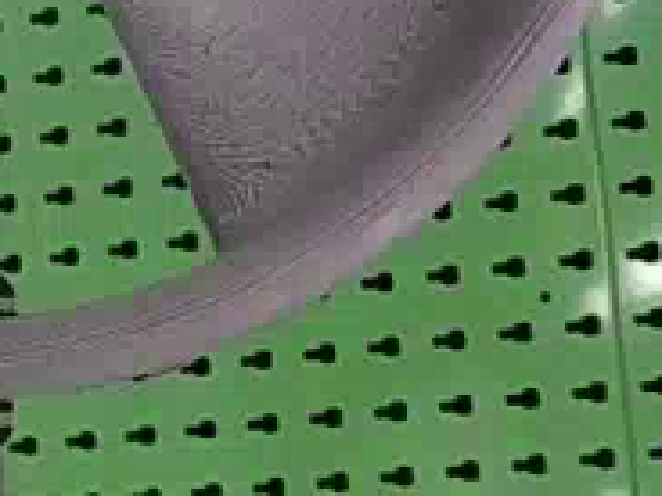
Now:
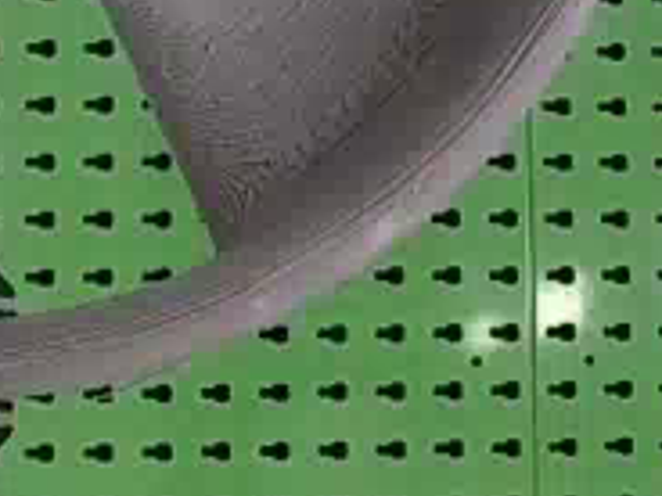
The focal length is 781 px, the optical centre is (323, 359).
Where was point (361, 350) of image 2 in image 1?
[412, 298]
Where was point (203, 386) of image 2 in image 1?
[242, 355]
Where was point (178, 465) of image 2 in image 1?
[224, 444]
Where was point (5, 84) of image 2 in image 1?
[11, 60]
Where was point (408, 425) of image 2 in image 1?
[473, 377]
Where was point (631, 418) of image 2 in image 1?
out of view
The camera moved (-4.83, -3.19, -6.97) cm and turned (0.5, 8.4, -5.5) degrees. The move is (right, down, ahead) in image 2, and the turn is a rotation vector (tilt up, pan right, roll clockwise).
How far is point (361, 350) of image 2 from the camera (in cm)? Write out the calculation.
In image 1: (412, 298)
Lens distortion: small
Corrected for the turn = (412, 298) rotated by (-0.5, -8.4, 5.5) degrees = (302, 308)
Shift in x = 302 - 361 = -59 px
Pixels from centre = 302 - 323 = -21 px
Depth = (focal length * move right - pixels from centre * move ahead) / shift = (781 * (-4.83) - (-21) * (-6.97)) / (-59) = (-3772.23 - 146.37) / (-59) = -3918.6 / (-59) = 66.4 cm
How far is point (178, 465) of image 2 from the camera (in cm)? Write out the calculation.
In image 1: (224, 444)
Lens distortion: small
Corrected for the turn = (224, 444) rotated by (-0.5, -8.4, 5.5) degrees = (96, 438)
Shift in x = 96 - 178 = -82 px
Pixels from centre = 96 - 323 = -227 px
Depth = (focal length * move right - pixels from centre * move ahead) / shift = (781 * (-4.83) - (-227) * (-6.97)) / (-82) = (-3772.23 - 1582.19) / (-82) = -5354.42 / (-82) = 65.3 cm
